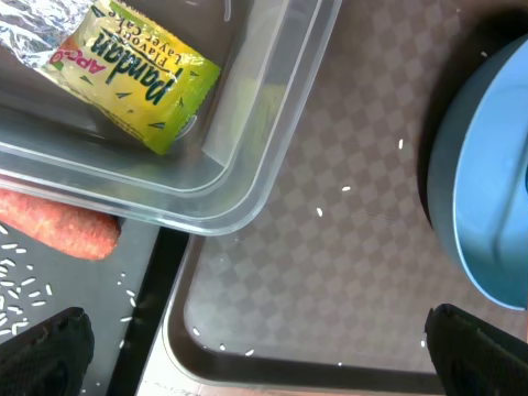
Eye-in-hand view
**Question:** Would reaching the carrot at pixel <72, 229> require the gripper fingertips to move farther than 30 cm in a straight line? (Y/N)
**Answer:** N

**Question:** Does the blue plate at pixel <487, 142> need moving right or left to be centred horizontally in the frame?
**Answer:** left

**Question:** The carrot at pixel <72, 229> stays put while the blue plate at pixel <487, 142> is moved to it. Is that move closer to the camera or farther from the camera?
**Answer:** closer

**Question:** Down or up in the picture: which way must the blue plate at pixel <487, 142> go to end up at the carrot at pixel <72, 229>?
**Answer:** down

